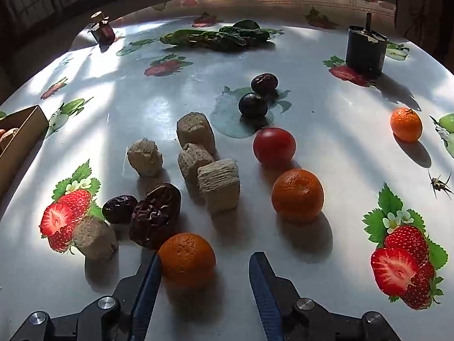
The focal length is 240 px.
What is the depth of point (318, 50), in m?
0.299
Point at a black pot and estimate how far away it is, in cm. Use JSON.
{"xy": [365, 50], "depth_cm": 21.8}
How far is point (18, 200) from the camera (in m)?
0.210
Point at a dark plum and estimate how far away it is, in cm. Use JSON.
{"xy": [252, 105], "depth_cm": 20.1}
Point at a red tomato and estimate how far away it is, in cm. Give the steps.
Location: (274, 145)
Edge pixels: (274, 127), (274, 166)
Apparent size = 166 - 127 = 39 px
Real size ≈ 2.8 cm
Depth = focal length * real size / apparent size = 240 * 2.8 / 39 = 17.2 cm
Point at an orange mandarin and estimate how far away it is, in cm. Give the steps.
Location: (186, 260)
Edge pixels: (180, 232), (194, 288)
Apparent size = sqrt((194 - 180)^2 + (288 - 232)^2) = 58 px
Real size ≈ 3.0 cm
Depth = focal length * real size / apparent size = 240 * 3.0 / 58 = 12.4 cm
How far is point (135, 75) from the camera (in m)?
0.326
